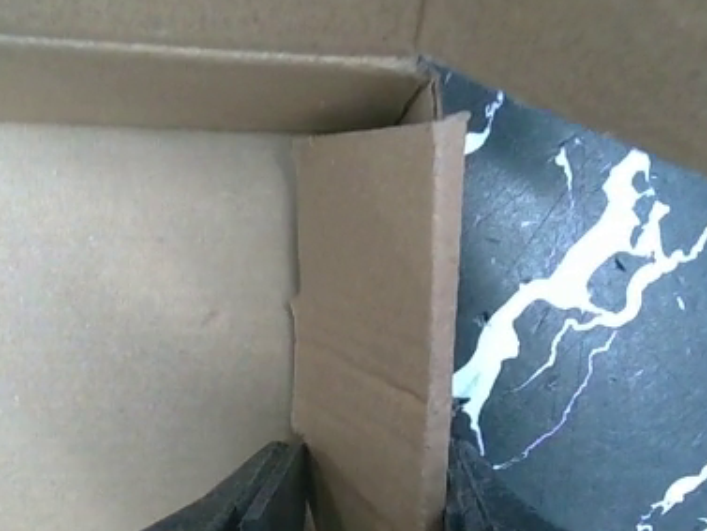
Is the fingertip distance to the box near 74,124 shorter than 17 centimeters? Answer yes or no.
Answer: Yes.
